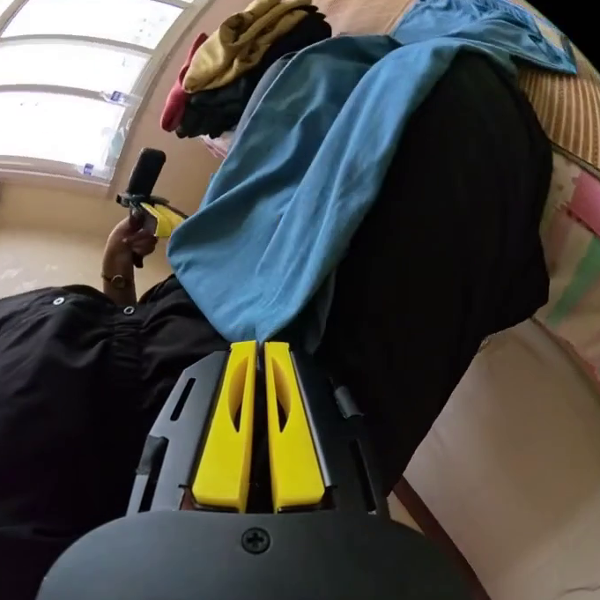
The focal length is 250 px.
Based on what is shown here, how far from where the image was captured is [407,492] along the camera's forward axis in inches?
26.58

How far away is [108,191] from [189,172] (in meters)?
0.52

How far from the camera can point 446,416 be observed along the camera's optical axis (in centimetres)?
66.7

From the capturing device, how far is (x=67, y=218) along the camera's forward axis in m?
1.04

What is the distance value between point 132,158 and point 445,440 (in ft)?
6.62

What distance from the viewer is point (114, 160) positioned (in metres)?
1.13

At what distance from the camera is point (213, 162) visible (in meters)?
1.45

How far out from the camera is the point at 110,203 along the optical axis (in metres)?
1.20

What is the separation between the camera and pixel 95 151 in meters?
1.06

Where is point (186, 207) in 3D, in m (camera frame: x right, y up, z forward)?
(-0.726, 0.647, 1.497)

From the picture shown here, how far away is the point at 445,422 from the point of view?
0.66 metres

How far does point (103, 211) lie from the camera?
1185 millimetres

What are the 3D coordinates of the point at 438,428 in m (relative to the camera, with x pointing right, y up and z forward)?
(0.469, -0.386, 0.673)

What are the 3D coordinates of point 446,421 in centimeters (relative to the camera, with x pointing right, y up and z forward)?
(48.6, -35.6, 66.2)

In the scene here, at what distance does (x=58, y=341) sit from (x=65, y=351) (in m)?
0.02

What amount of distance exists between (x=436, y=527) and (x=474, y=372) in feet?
1.91
